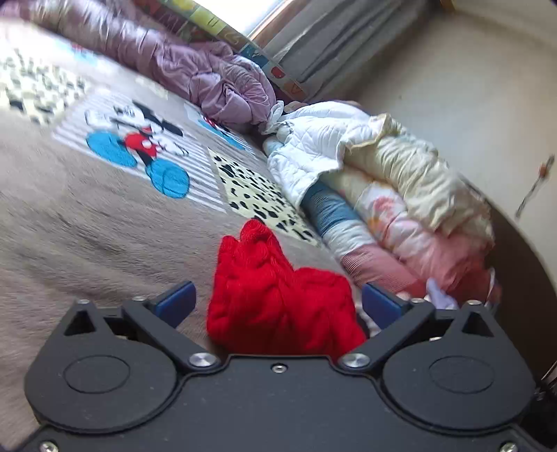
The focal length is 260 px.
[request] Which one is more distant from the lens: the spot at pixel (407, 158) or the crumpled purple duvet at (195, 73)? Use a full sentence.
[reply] When the spot at pixel (407, 158) and the crumpled purple duvet at (195, 73) are compared by camera distance, the farther is the crumpled purple duvet at (195, 73).
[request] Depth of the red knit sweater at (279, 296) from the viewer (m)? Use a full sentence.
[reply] The camera is separated from the red knit sweater at (279, 296) by 0.23 m.
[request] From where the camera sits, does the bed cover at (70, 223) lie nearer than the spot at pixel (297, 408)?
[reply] No.
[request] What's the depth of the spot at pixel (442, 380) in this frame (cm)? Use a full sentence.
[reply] The distance from the camera to the spot at pixel (442, 380) is 4 cm.
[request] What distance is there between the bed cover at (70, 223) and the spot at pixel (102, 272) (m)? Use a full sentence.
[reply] The straight-line distance between the bed cover at (70, 223) and the spot at pixel (102, 272) is 0.06 m.
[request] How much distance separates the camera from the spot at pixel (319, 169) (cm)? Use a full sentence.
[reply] Along the camera's viewing axis, the spot at pixel (319, 169) is 75 cm out.
